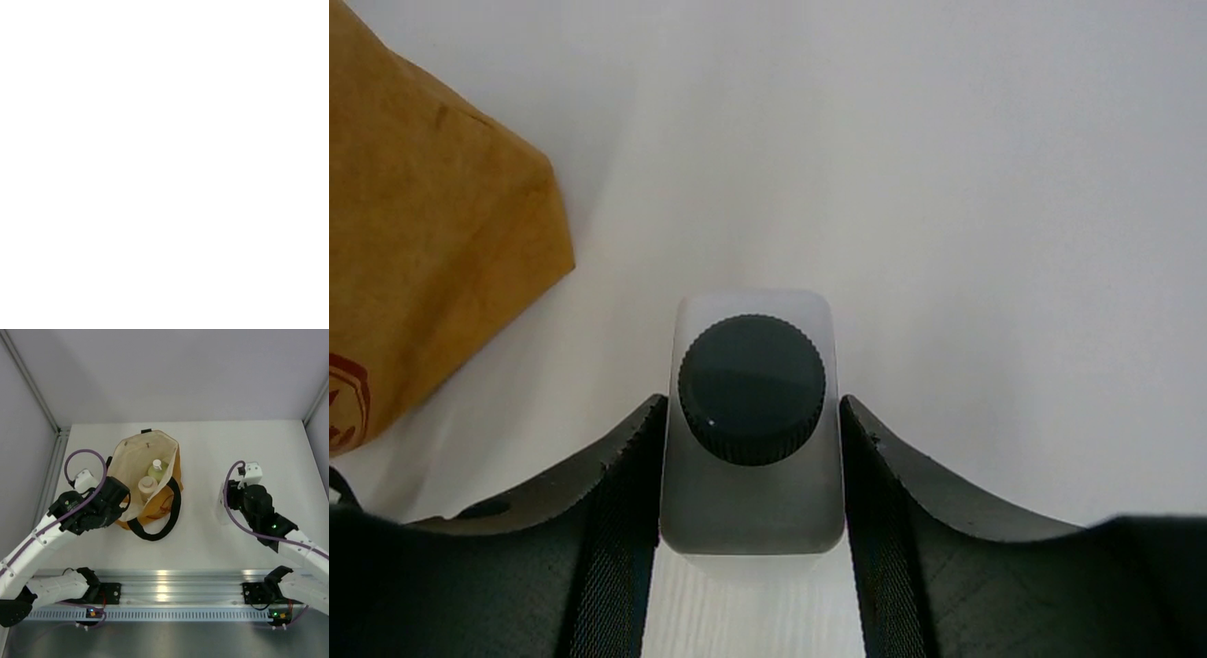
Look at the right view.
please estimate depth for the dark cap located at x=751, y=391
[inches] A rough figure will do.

4 inches

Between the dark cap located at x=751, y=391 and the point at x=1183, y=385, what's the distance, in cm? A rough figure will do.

30 centimetres

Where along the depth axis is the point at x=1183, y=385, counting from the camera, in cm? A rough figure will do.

29 centimetres

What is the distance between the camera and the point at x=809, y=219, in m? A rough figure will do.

0.35 metres

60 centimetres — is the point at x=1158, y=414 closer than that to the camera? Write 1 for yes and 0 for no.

1

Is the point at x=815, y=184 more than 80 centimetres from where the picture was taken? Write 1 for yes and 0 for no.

0

